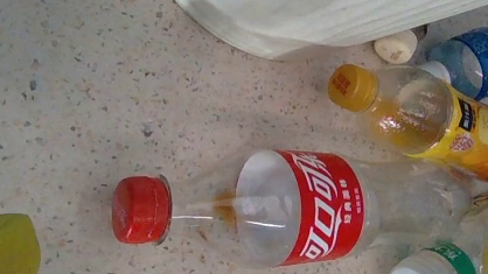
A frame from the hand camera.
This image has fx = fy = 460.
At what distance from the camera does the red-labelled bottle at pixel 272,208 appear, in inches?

I'd say 9.3in.

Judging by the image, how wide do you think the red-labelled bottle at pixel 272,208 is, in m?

I'd estimate 0.058m.

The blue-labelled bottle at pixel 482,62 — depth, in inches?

Depth: 14.9in.

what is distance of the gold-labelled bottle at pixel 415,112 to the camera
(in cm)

Estimated at 31.1cm.

